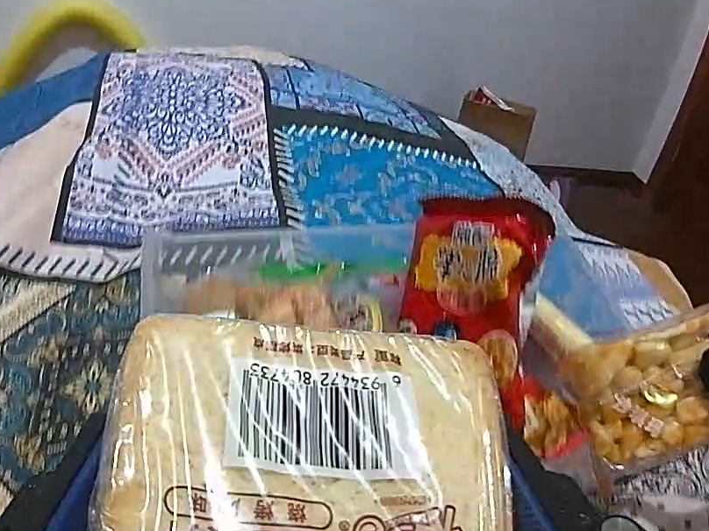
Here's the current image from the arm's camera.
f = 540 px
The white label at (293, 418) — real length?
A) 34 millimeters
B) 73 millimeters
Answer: A
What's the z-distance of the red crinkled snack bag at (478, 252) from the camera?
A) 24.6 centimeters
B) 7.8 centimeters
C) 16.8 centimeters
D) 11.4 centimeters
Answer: A
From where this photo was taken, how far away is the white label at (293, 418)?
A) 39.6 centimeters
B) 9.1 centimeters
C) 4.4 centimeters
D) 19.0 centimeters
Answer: B
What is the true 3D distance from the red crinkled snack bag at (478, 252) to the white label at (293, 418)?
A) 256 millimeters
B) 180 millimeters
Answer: B
